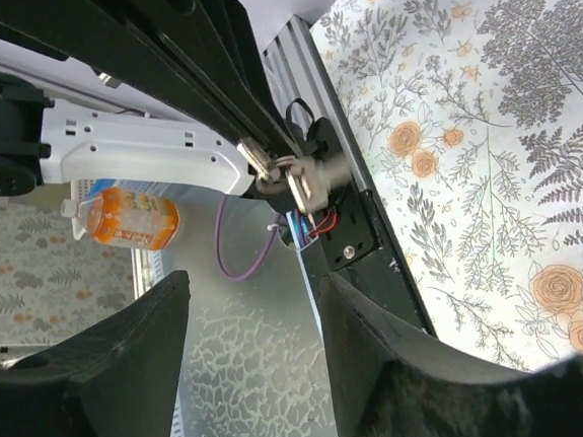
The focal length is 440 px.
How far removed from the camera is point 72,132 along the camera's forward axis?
1.214ft

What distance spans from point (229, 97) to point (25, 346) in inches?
83.04

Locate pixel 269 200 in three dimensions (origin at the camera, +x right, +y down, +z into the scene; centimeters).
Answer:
(-2.5, -2.0, 47.7)

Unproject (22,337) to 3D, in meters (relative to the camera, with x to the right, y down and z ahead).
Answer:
(-1.186, 0.523, 1.828)

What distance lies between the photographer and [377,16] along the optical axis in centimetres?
56.3

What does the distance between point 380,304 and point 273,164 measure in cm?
34.5

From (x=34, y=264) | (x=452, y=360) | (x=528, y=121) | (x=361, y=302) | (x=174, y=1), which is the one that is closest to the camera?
(x=452, y=360)

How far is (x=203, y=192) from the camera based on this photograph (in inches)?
30.72

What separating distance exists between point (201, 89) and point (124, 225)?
0.649 m

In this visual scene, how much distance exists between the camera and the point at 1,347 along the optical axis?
5.773ft

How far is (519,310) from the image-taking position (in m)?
0.388

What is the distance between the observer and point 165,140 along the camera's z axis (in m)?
0.405

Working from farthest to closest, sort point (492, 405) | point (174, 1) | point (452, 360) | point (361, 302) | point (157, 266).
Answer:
point (157, 266)
point (174, 1)
point (361, 302)
point (452, 360)
point (492, 405)

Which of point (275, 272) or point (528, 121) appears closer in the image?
point (528, 121)

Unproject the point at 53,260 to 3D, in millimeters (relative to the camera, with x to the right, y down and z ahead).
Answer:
(-1178, 205, 2068)

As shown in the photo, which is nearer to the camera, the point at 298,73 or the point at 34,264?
the point at 298,73

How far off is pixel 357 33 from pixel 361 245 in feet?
0.926

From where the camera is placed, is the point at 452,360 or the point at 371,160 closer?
the point at 452,360

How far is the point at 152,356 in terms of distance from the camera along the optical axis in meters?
0.094

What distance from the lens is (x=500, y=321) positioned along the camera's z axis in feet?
1.304

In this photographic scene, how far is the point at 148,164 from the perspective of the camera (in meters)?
0.401

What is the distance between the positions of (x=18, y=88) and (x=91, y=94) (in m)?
0.286

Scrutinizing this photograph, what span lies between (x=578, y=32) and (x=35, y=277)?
220.0 cm
